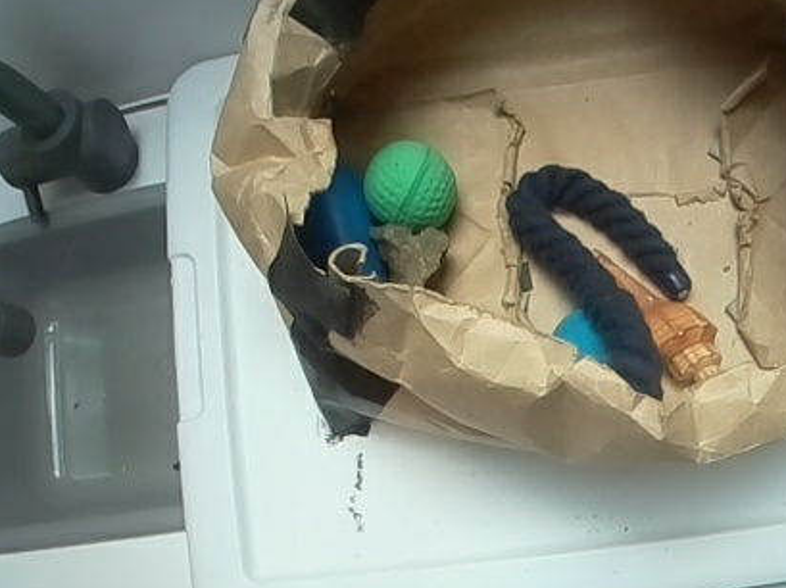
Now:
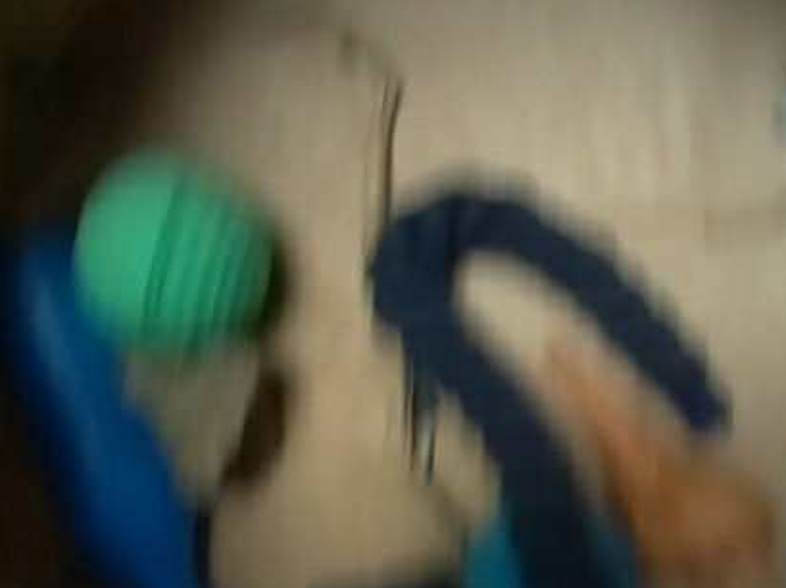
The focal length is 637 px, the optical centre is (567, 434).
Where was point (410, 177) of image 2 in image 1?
[526, 171]
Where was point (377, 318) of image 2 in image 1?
[504, 238]
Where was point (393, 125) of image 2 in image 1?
[519, 149]
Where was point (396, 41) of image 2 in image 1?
[523, 112]
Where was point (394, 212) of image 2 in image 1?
[517, 188]
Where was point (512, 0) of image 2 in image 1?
[581, 97]
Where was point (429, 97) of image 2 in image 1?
[538, 137]
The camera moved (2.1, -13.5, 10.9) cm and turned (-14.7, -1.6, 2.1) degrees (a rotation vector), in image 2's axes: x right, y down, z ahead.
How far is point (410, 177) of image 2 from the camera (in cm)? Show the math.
In image 1: (526, 171)
Lens distortion: small
With the camera's turn undone = (526, 171) rotated by (14.7, 1.6, -2.1) degrees = (524, -46)
Parallax in y = -46 - 177 = -223 px
Pixels from centre = -46 - 434 = -480 px
Depth = (focal length * move down - pixels from centre * move ahead) / parallax = (637 * (-13.5) - (-480) * 10.9) / (-223) = (-8599.5 - (-5232)) / (-223) = -3367.5 / (-223) = 15.1 cm
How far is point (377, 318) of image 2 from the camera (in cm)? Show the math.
In image 1: (504, 238)
Lens distortion: small
With the camera's turn undone = (504, 238) rotated by (14.7, 1.6, -2.1) degrees = (504, 42)
Parallax in y = 42 - 318 = -276 px
Pixels from centre = 42 - 434 = -392 px
Depth = (focal length * move down - pixels from centre * move ahead) / parallax = (637 * (-13.5) - (-392) * 10.9) / (-276) = (-8599.5 - (-4272.8)) / (-276) = -4326.7 / (-276) = 15.7 cm
